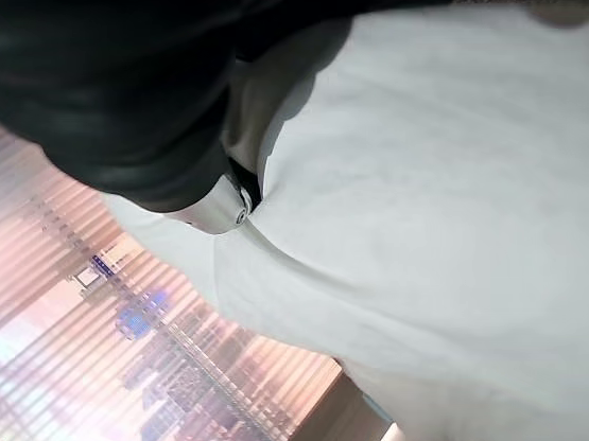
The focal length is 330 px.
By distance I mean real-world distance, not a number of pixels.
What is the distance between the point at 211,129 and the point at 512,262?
3.21 inches

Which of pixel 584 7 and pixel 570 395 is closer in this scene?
pixel 584 7

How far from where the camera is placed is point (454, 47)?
0.09 meters

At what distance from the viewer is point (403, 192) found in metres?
0.10

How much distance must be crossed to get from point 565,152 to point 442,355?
0.234 ft

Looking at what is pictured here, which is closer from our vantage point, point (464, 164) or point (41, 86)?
point (41, 86)

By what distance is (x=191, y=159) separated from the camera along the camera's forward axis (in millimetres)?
70

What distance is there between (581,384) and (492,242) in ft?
0.19

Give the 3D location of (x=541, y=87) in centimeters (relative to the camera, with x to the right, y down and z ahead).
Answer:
(5.9, -3.2, 8.6)

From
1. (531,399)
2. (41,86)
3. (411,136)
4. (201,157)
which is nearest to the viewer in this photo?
(41,86)

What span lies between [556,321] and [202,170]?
99 mm

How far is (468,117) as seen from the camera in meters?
0.09

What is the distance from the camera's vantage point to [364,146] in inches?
3.80

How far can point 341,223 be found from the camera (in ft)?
0.34

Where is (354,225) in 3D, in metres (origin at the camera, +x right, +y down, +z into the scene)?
(0.018, 0.002, 0.103)

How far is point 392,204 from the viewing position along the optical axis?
3.83 inches

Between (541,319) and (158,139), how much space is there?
0.10m

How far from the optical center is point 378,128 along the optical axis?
9.5 cm

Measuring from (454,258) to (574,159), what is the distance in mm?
34

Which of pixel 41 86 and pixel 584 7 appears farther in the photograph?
pixel 584 7

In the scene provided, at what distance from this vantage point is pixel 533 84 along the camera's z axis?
87mm

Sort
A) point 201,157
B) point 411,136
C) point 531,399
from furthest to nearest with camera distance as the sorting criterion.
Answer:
point 531,399 > point 411,136 > point 201,157

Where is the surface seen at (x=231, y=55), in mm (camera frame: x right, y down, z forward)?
(-12, -32, 65)
